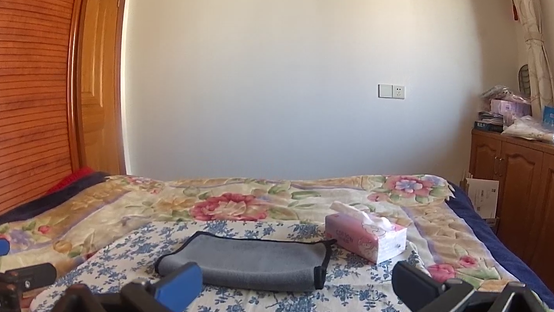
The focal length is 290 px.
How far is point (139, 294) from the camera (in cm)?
7.6
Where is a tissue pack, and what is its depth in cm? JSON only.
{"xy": [375, 243], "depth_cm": 50.0}
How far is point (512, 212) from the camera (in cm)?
118.8
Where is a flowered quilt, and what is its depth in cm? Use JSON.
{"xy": [126, 219], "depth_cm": 76.8}
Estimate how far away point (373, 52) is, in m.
1.592
